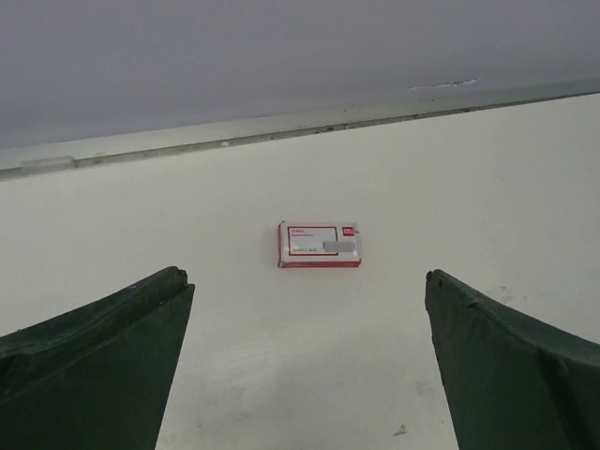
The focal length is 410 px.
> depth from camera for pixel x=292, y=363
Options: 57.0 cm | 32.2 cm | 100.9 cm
32.2 cm
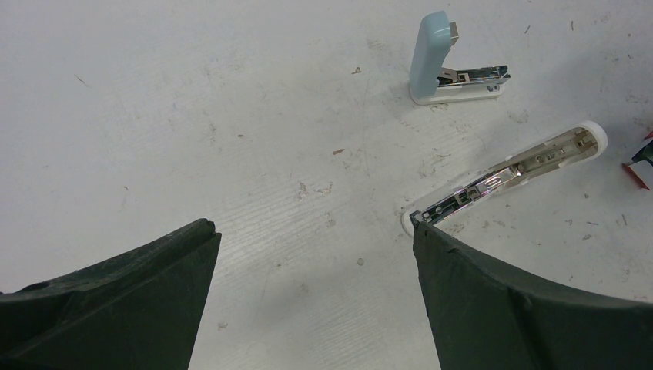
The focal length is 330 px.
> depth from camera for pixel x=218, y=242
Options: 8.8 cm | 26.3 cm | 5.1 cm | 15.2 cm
15.2 cm
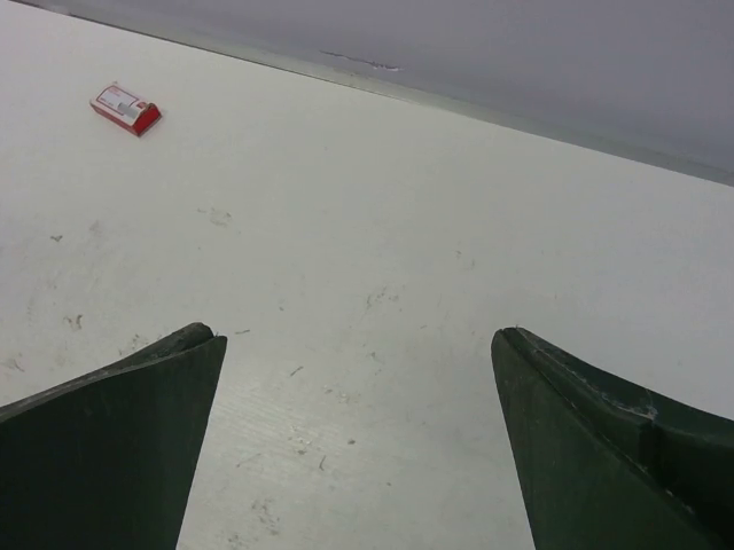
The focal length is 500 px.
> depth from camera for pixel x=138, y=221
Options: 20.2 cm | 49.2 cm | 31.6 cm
49.2 cm
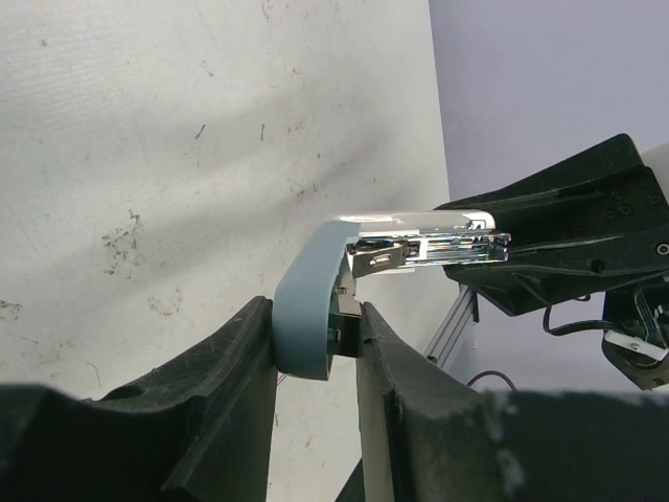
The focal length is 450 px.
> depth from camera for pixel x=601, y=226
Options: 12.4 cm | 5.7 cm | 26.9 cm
26.9 cm
